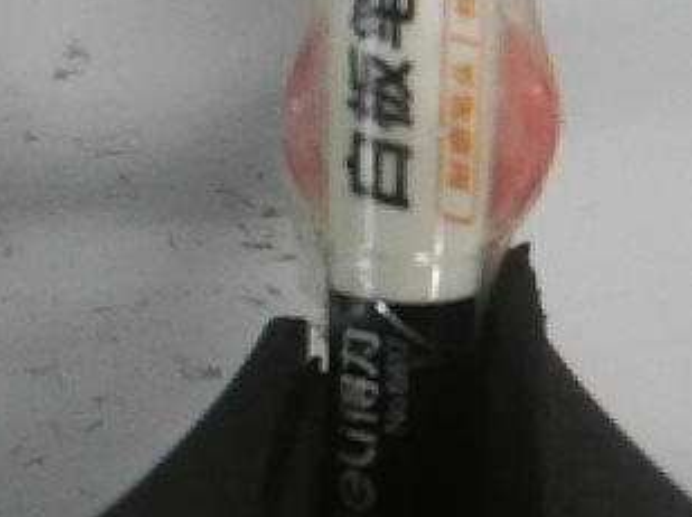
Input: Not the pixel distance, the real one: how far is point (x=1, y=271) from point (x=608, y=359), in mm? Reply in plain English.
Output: 106 millimeters or so.
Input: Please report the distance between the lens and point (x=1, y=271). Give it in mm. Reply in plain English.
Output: 186 millimeters from the camera.
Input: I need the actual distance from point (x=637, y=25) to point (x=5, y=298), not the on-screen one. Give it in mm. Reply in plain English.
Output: Estimated: 112 millimeters.
